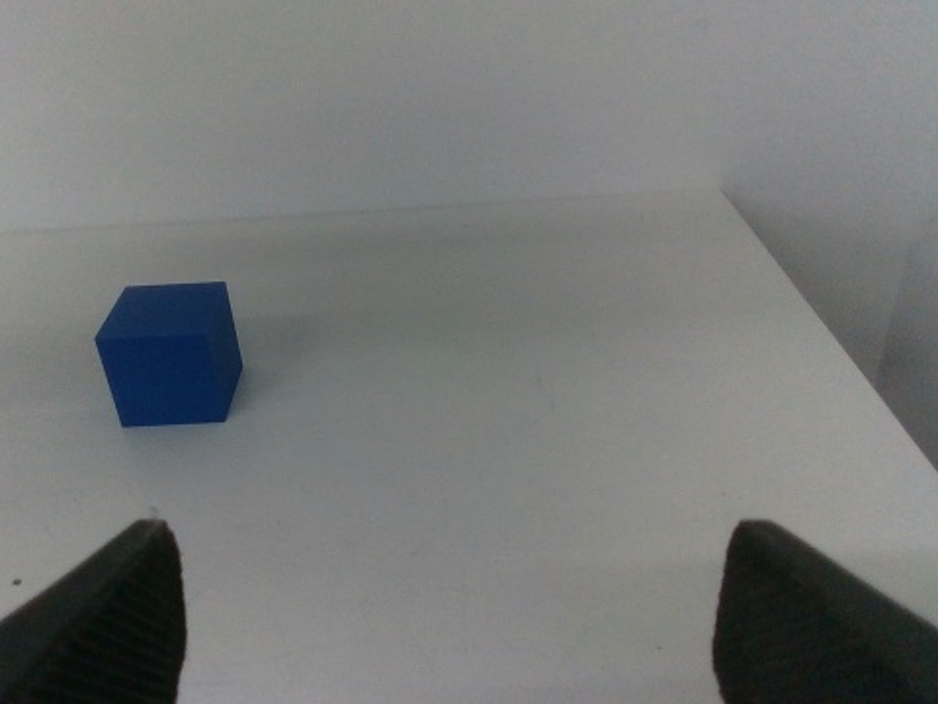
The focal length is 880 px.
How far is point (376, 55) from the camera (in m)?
0.575
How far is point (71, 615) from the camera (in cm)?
8.9
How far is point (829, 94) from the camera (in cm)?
58.7
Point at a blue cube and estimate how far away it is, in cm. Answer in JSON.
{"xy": [165, 341], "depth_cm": 39.9}
